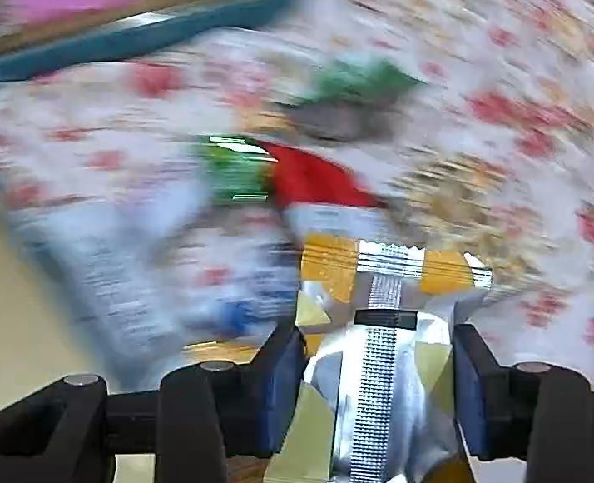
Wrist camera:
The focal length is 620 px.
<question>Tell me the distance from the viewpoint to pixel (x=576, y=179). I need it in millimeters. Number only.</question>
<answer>282</answer>
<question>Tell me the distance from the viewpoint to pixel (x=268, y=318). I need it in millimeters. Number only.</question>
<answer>217</answer>
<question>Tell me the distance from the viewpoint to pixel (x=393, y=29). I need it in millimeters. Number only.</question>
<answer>334</answer>
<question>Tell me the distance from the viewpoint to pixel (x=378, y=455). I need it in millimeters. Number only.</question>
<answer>133</answer>
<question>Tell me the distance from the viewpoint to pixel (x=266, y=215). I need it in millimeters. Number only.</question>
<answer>265</answer>
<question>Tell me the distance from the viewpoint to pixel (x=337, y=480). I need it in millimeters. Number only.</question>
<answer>131</answer>
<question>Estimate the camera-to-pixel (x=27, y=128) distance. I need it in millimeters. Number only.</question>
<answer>279</answer>
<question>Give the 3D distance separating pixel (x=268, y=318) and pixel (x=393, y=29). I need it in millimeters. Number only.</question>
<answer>198</answer>
